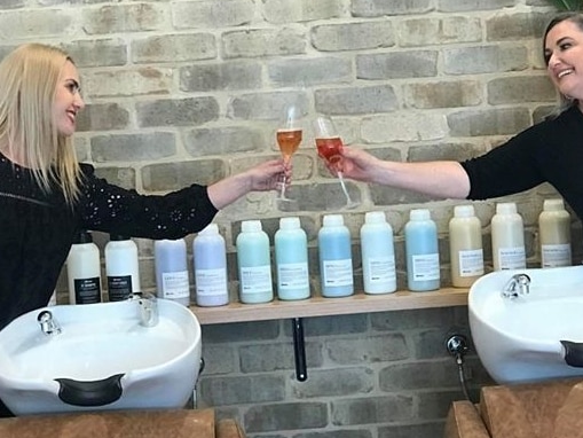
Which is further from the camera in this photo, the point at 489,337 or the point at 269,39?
the point at 269,39

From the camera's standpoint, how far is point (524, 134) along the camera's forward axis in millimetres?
2069

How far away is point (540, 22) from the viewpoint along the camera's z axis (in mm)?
2221

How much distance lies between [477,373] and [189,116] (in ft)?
3.22

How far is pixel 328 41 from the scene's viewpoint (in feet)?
7.24

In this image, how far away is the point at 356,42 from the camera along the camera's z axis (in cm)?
221

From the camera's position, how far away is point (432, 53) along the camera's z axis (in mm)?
2219

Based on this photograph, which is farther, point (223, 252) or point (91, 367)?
point (223, 252)

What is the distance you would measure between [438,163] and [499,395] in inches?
24.6

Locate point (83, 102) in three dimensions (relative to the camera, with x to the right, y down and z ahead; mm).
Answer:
(-467, -261, 2005)

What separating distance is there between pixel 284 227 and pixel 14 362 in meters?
0.70

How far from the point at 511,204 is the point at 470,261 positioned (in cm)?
18

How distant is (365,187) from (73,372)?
86 centimetres

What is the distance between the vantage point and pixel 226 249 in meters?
2.21

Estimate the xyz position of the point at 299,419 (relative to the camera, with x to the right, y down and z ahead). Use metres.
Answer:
(0.02, 0.51, 2.28)

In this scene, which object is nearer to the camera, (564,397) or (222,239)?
(564,397)

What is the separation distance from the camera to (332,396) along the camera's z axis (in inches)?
89.8

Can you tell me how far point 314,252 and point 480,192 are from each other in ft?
1.46

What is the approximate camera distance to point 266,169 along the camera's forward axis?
202cm

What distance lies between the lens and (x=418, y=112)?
223 cm

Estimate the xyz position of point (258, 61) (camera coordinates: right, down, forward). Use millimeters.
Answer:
(-82, -390, 2206)
